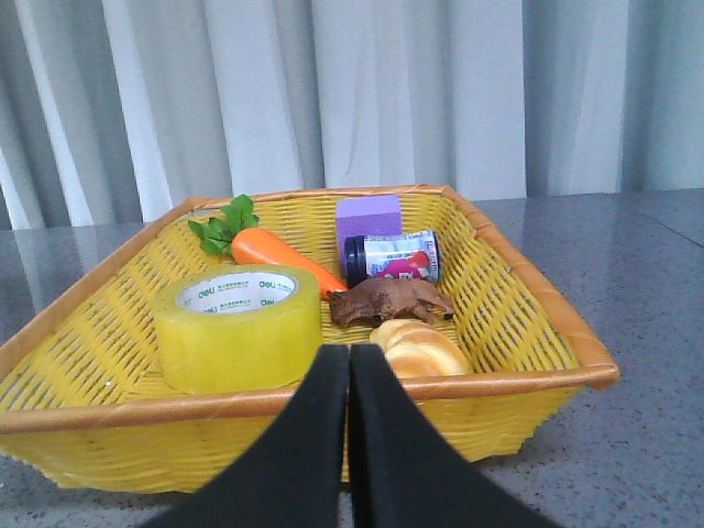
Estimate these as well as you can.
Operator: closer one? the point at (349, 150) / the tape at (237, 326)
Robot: the tape at (237, 326)
